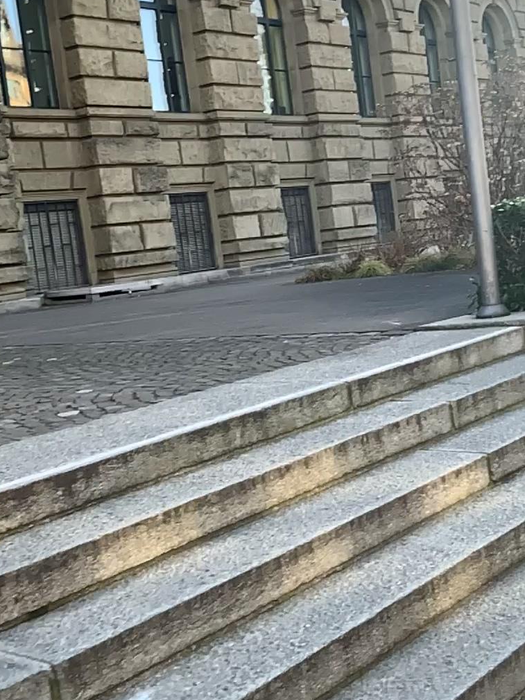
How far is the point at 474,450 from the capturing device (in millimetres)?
4659

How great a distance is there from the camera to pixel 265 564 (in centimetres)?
357

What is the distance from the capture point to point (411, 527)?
401 centimetres

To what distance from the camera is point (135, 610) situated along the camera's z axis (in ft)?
10.3

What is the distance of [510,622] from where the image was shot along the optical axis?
348 cm

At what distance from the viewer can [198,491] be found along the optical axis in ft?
12.6

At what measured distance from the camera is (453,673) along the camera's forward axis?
3161 millimetres

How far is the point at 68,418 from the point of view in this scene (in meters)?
4.78
